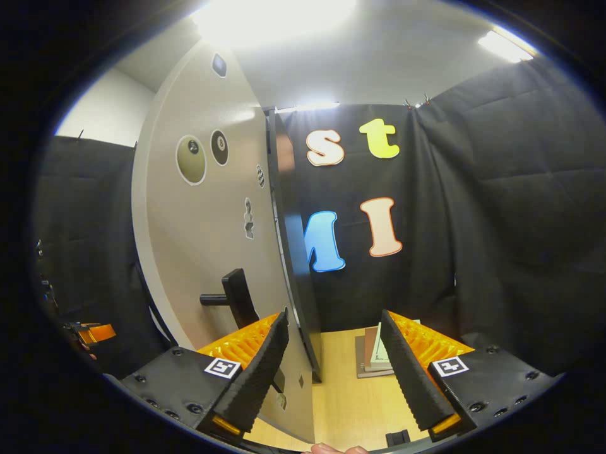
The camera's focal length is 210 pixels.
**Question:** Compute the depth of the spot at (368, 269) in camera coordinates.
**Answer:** 0.917 m

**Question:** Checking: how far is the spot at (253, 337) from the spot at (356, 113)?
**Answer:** 1.236 m

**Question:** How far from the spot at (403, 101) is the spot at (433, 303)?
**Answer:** 1.430 m

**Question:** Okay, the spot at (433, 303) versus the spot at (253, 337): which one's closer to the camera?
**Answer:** The spot at (253, 337)

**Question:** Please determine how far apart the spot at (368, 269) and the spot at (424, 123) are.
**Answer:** 0.983 m

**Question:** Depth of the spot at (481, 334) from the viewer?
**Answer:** 0.503 m

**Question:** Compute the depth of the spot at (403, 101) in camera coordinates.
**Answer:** 0.963 m

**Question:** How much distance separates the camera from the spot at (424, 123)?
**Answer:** 0.851 m

